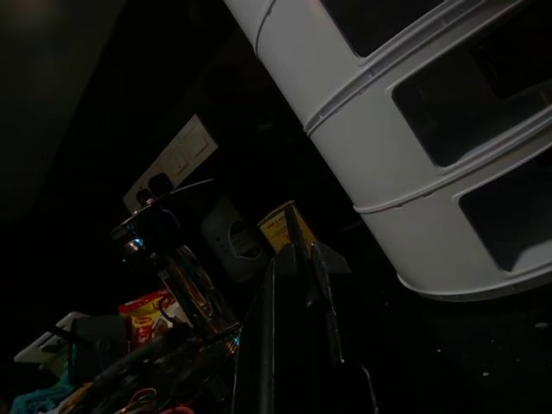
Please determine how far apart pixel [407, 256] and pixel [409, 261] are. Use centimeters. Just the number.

0.6

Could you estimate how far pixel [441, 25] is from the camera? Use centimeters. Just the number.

25.6

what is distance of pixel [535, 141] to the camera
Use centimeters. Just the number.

25.9

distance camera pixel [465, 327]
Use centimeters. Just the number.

28.5

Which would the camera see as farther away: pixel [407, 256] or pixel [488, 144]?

pixel [407, 256]

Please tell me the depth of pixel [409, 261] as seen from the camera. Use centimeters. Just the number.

34.3

